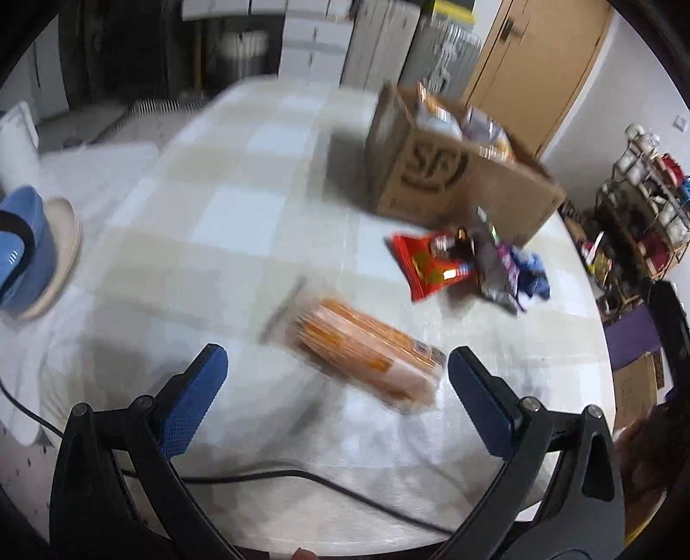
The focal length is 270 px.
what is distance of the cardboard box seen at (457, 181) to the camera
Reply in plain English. Maybe 0.252 m.
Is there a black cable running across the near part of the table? Yes, a black cable runs across the near part of the table.
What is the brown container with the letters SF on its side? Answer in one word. Box
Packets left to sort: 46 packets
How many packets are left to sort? There are 46 packets left to sort.
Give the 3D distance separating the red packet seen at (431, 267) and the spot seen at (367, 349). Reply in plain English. Approximately 0.122 m.
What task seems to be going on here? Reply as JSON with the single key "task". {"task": "moving packaged snacks between the table and a cardboard box"}
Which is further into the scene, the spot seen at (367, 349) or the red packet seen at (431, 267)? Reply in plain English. The red packet is further.
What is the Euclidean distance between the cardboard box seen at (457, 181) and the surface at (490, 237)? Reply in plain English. It comes to 0.070 m.
